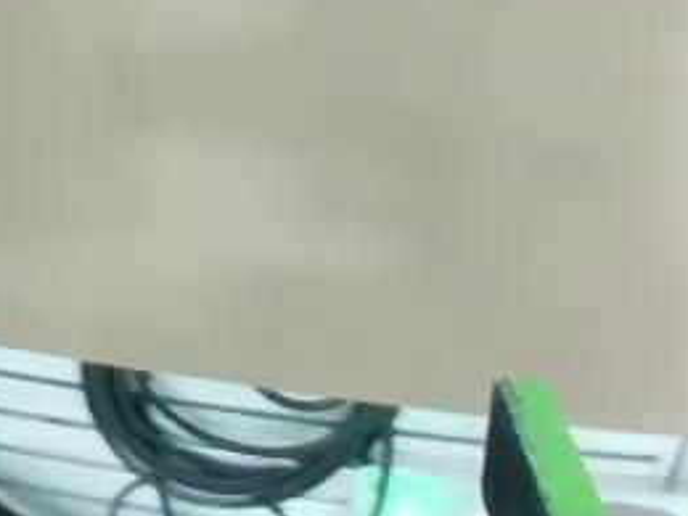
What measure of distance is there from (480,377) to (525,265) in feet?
0.161

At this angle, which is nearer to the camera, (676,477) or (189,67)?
(189,67)

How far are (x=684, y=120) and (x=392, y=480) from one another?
1.049ft

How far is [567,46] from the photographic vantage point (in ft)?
0.990

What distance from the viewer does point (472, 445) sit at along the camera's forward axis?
55.2 centimetres

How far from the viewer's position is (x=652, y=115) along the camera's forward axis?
31.1 centimetres

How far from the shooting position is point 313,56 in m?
0.308

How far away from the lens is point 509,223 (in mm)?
331

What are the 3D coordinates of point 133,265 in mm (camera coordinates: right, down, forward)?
(-77, 3, 347)

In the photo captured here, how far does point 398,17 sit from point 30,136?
5.33 inches

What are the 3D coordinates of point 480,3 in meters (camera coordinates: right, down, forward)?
(0.045, -0.080, 0.297)

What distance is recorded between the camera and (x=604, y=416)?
0.366 meters

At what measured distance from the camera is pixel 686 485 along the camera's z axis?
0.565 meters

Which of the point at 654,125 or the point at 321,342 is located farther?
the point at 321,342

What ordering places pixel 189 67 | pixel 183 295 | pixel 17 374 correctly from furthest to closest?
pixel 17 374 → pixel 183 295 → pixel 189 67

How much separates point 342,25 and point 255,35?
0.029m

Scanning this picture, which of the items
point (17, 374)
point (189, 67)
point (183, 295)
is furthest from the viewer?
point (17, 374)

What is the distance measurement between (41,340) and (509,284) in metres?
0.181

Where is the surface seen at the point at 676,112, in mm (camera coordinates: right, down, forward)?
(113, -47, 310)

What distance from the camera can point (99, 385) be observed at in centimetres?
53.9

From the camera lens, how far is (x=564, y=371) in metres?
0.357

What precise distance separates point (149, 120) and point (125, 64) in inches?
0.83
